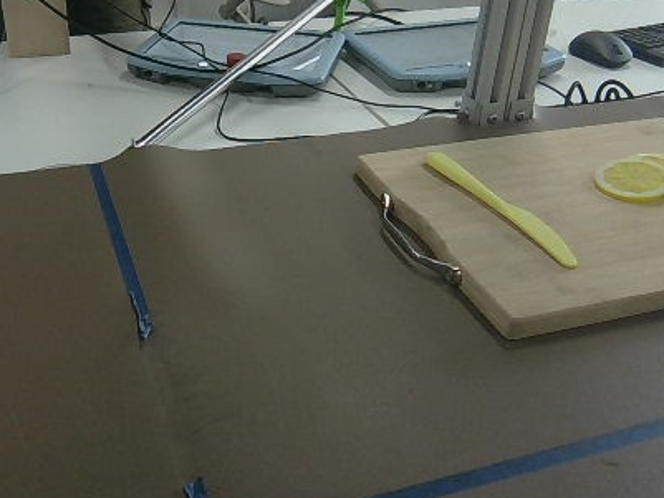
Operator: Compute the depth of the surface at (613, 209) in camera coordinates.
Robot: The estimated depth of the surface at (613, 209) from the camera is 24.1 in.
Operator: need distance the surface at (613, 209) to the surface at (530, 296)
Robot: Taking depth into account, the surface at (613, 209) and the surface at (530, 296) are 6.0 in apart.
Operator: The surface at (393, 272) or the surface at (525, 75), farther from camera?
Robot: Between the surface at (393, 272) and the surface at (525, 75), the more distant from the lens is the surface at (525, 75).
